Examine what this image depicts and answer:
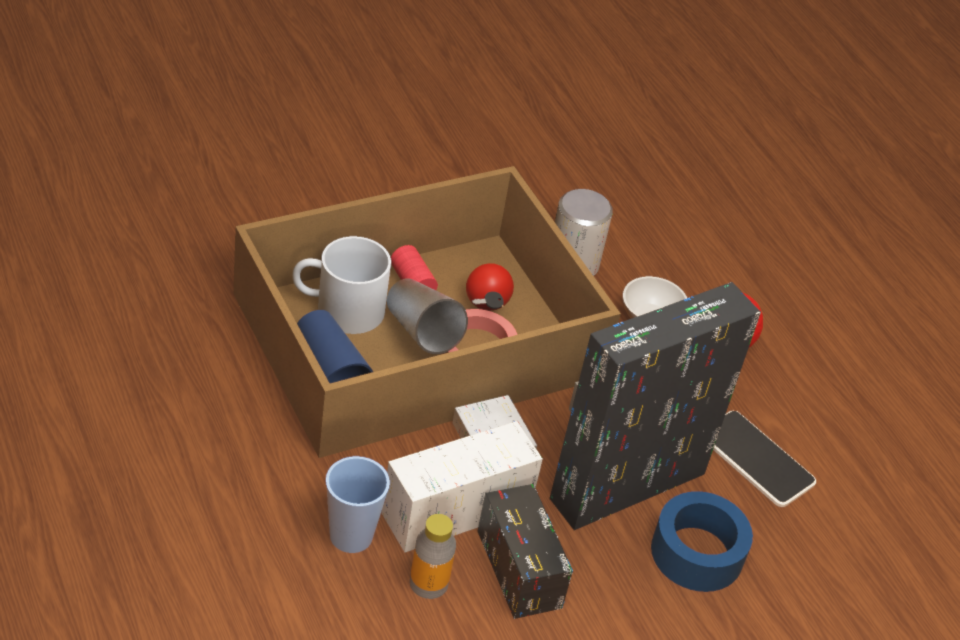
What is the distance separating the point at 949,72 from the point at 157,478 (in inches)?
60.83

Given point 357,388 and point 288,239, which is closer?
point 357,388

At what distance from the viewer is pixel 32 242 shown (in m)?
2.215

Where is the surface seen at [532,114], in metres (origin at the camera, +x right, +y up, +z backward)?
(0.081, 0.315, -2.552)

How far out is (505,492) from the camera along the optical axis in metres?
1.919

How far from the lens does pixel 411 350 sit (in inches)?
85.01

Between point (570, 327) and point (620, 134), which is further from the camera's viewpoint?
point (620, 134)

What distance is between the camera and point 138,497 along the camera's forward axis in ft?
6.360

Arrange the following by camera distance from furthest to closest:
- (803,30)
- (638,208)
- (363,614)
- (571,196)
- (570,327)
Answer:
(803,30), (638,208), (571,196), (570,327), (363,614)

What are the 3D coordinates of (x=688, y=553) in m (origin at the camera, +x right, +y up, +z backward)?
(0.241, -0.270, -1.923)

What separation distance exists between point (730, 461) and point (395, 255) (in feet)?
1.722

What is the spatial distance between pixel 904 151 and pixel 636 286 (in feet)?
1.986

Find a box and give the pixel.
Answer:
[651, 403]

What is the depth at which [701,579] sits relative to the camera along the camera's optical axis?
1.931m

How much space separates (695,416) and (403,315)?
406 millimetres

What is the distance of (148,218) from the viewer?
2.277 metres

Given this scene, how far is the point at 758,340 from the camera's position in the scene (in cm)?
226.1

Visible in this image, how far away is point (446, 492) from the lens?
74.23 inches
